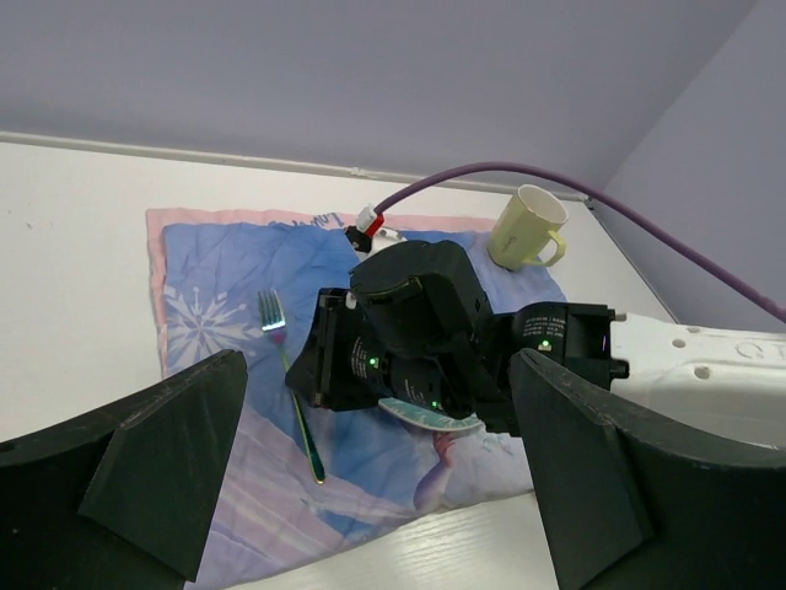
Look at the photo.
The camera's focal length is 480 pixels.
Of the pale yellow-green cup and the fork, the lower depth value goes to the fork.
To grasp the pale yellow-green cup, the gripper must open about ten centimetres.
